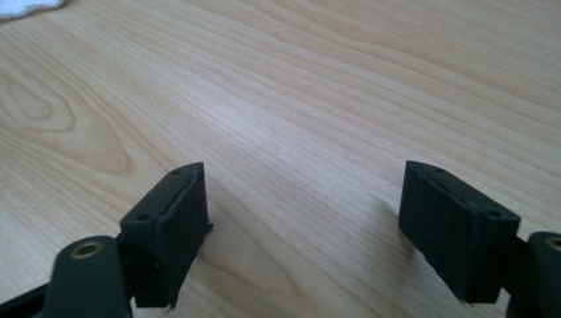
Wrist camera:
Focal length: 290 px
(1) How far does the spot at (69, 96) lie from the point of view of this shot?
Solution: 5.4 in
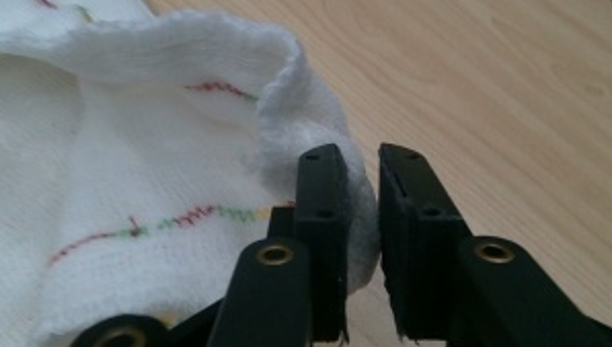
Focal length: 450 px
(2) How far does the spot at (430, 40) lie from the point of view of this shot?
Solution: 8.5 in
